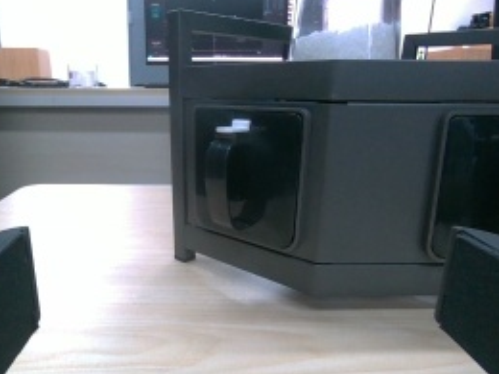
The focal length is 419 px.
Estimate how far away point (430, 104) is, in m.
0.244
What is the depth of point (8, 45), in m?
3.992
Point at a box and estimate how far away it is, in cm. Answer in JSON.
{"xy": [383, 175], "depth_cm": 25.4}
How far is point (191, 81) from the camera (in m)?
0.320
